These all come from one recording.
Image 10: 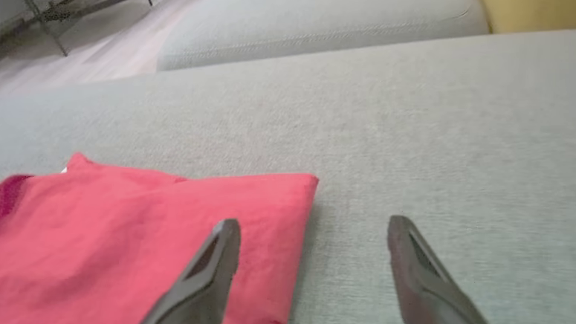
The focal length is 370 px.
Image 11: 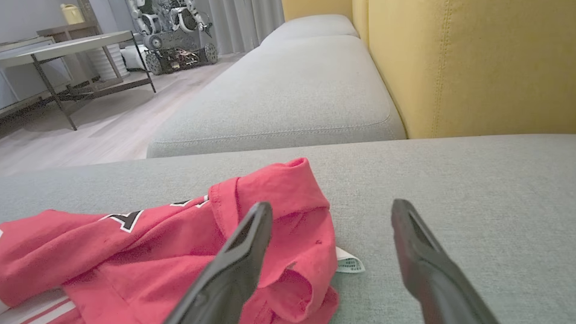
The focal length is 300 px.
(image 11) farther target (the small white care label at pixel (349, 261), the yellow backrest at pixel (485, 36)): the yellow backrest
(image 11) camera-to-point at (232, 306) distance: 0.074 m
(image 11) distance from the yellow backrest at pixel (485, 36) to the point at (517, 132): 0.175 m
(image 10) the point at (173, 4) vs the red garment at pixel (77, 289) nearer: the red garment at pixel (77, 289)
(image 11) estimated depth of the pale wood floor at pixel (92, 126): 2.027 m
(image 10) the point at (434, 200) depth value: 0.203 m
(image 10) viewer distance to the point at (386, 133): 0.257 m
